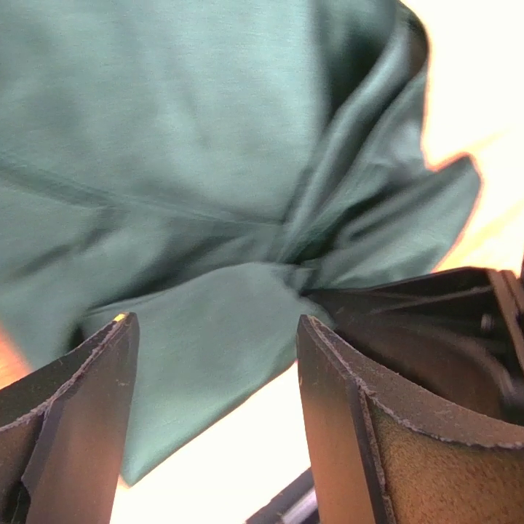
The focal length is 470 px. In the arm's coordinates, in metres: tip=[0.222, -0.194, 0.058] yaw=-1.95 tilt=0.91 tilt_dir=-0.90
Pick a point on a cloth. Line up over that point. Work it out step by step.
Cloth: pixel (163, 144)
Where the gripper would land: (163, 305)
Gap right in the image ≈ 0.005 m
Gap up in the image ≈ 0.062 m
Image right, in the arm's axes = (cos(yaw), sin(yaw)) = (cos(-1.95), sin(-1.95)) = (-0.370, -0.929)
Image up, in the arm's axes = (-sin(yaw), cos(yaw)) = (0.929, -0.370)
Move = gap right × image right + gap up × image up = 0.005 × (-0.370, -0.929) + 0.062 × (0.929, -0.370) = (0.056, -0.028) m
Goal = tip + move = (0.222, -0.194) + (0.056, -0.028) = (0.278, -0.222) m
Length of the move = √(0.056² + (-0.028)²) = 0.063 m
Lined up before the move (within 0.02 m)? 0.063 ≥ 0.02, so no
